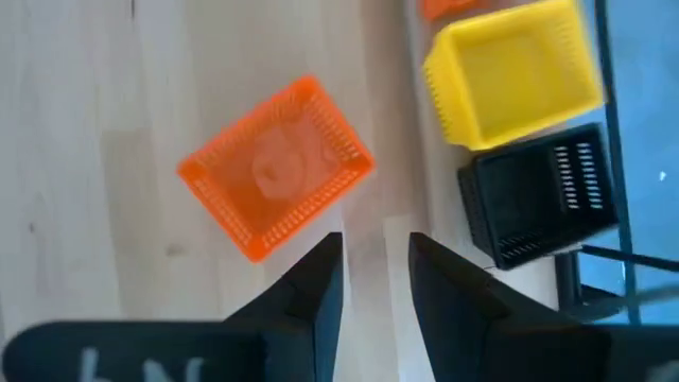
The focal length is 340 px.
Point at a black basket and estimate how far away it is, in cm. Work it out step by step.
Position in the image: (534, 184)
Endpoints: (468, 218), (608, 180)
Span in the image = √((608 − 468)² + (218 − 180)²) = 145 px
Real span ≈ 15.5 cm
Depth = focal length × real span / span in the image = 340 × 15.5 / 145 = 36.3 cm
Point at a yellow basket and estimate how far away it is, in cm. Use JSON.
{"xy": [512, 74], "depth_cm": 38.0}
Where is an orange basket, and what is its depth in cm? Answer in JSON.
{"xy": [286, 160], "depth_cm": 37.7}
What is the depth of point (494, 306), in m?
0.061
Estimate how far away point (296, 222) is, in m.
0.337
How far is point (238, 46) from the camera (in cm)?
36.4
